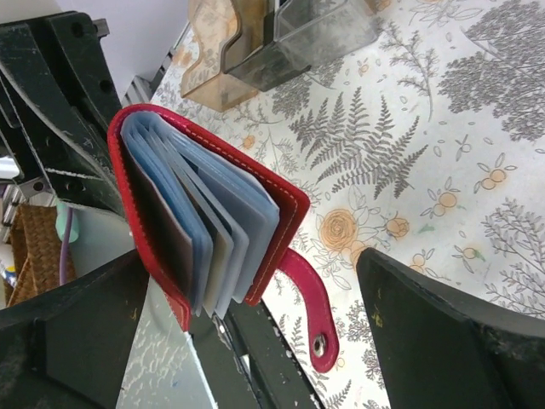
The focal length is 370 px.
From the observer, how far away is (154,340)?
1.656 ft

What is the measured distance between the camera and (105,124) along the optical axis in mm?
197

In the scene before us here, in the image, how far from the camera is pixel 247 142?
46.0 centimetres

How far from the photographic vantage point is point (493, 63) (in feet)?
0.94

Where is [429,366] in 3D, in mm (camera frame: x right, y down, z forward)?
(37, 39, 88)

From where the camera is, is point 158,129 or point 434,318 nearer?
point 434,318

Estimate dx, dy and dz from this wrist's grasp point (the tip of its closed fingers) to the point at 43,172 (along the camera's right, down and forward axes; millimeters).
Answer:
(-132, -40, 68)

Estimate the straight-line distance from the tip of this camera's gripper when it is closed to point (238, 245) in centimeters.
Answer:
1.5

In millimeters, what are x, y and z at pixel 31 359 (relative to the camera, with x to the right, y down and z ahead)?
(-47, 30, 68)

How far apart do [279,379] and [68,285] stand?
12.01 inches

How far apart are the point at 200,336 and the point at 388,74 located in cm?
35.5

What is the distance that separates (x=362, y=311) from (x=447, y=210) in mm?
108

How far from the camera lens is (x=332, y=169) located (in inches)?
14.39

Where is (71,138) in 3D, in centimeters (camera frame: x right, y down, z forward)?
(-10.4, -3.4, 18.5)

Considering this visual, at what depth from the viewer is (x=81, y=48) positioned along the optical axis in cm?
19.7

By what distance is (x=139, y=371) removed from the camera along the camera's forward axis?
0.52 m

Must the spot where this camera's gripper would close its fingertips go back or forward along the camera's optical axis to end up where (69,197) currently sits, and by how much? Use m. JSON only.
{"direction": "forward", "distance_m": 0.073}

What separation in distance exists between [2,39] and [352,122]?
281 mm

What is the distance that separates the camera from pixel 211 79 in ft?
1.43

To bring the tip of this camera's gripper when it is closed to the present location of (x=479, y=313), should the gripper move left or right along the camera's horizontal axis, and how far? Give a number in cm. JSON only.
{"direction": "right", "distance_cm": 5.2}

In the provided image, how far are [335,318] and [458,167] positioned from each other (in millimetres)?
162

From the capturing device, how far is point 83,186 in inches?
8.80

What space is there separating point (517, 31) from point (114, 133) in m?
0.30

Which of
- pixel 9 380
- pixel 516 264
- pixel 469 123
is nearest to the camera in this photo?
pixel 9 380

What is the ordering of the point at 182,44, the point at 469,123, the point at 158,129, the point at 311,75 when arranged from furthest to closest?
the point at 182,44
the point at 311,75
the point at 469,123
the point at 158,129

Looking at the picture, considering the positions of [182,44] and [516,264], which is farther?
[182,44]

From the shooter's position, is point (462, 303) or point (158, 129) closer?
point (462, 303)
